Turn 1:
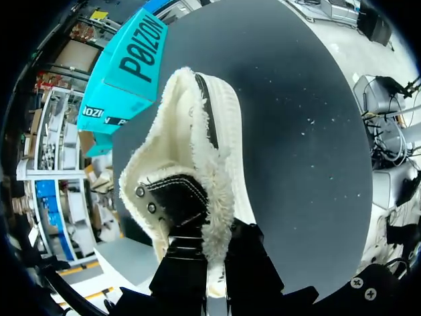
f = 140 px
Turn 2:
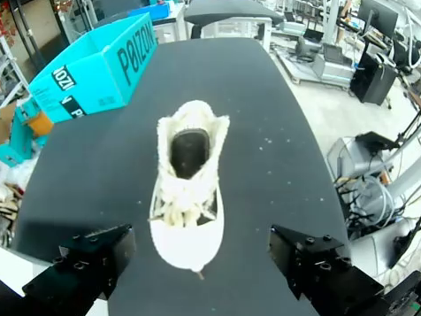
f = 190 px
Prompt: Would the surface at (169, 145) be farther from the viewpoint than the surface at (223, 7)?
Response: No

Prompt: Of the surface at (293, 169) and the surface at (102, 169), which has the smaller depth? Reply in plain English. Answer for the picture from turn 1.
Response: The surface at (293, 169), I think.

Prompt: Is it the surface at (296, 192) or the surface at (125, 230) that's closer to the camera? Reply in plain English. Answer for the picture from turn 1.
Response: The nearer one is the surface at (296, 192).

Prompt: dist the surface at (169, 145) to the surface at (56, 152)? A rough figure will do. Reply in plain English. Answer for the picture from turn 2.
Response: It comes to 353 millimeters.

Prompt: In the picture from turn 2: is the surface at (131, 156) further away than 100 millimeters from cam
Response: Yes

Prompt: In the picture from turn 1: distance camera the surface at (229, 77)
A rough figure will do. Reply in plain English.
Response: The surface at (229, 77) sits about 229 millimeters away.

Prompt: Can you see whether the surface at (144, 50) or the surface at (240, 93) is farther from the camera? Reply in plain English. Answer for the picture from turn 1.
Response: The surface at (144, 50) is further away.

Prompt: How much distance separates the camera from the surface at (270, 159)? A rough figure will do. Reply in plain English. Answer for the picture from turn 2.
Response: Estimated at 306 millimeters.

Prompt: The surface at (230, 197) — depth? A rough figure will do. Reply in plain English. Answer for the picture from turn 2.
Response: I'd estimate 273 millimeters.

